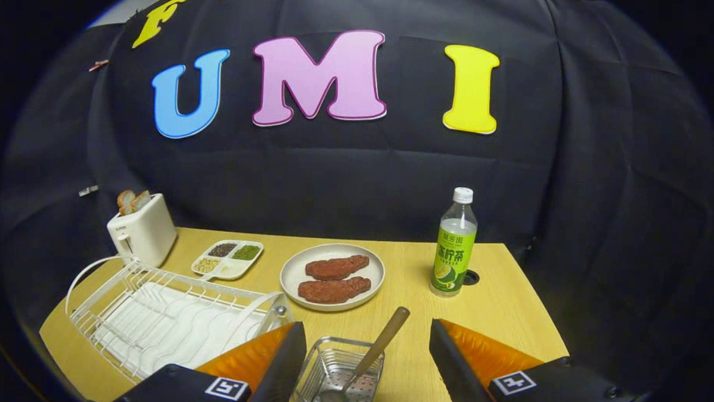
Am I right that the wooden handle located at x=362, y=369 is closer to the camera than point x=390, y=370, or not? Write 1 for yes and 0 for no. 1
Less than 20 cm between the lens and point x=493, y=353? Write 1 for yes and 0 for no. 1
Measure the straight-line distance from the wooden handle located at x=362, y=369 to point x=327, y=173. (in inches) 20.6
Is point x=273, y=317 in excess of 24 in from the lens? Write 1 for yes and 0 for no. 0
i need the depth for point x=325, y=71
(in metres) 0.541
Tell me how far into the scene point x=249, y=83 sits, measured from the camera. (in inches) 21.9
